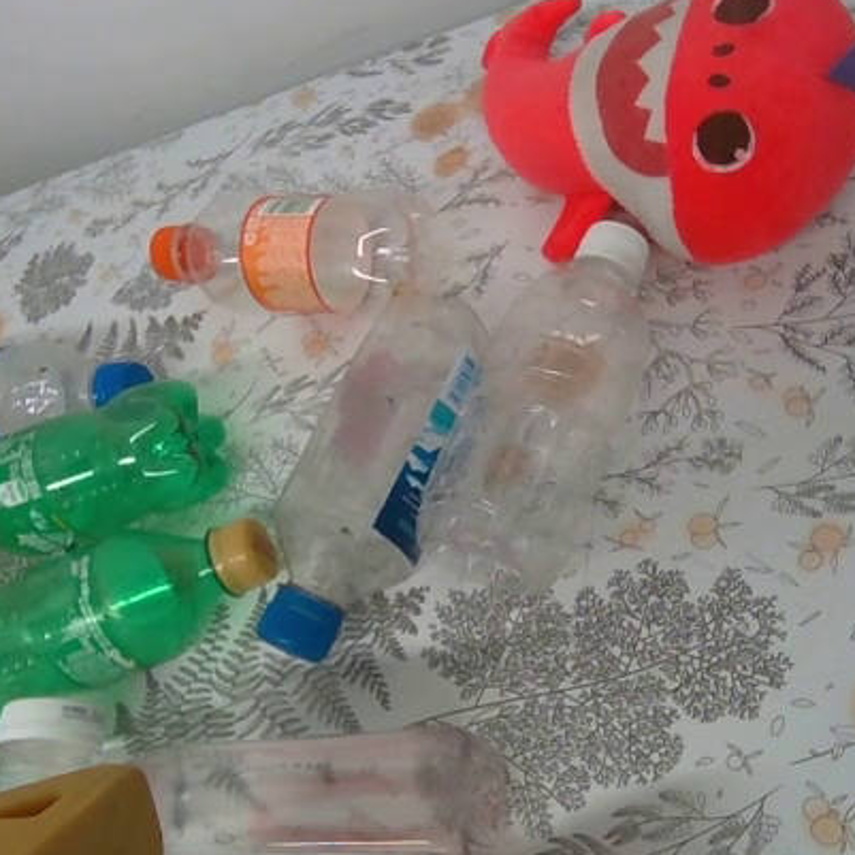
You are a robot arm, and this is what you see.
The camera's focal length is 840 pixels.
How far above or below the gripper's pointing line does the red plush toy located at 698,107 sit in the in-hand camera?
6.5 cm up in the wrist view.
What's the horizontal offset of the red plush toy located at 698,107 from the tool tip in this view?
Maybe 7.4 cm to the right.
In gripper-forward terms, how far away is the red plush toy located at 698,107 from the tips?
29.3 cm more.
